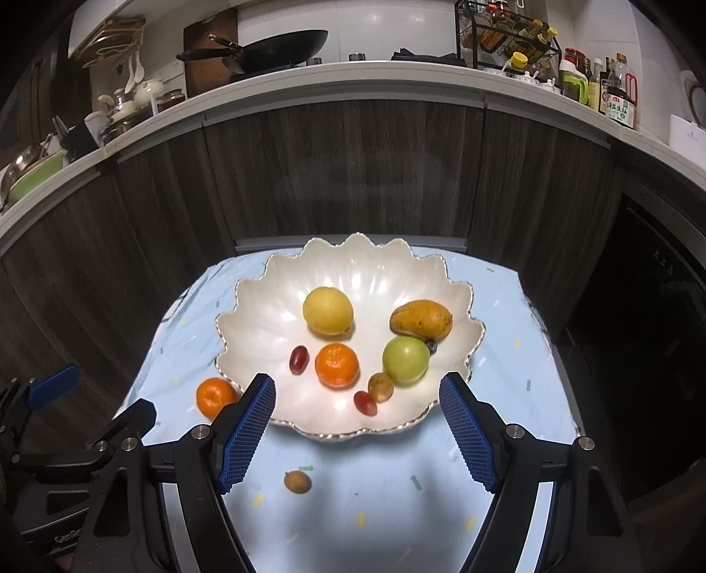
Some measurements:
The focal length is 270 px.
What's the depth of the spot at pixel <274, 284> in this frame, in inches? Its depth is about 13.9 inches.
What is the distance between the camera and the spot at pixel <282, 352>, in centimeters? About 31.7 centimeters.
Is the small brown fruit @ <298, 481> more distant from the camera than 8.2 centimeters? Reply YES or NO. YES
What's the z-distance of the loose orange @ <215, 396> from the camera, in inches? It's 9.5 inches away.
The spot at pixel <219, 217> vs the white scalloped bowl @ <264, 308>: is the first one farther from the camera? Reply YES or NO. YES
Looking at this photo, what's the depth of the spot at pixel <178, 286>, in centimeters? 78.0 centimeters, roughly.
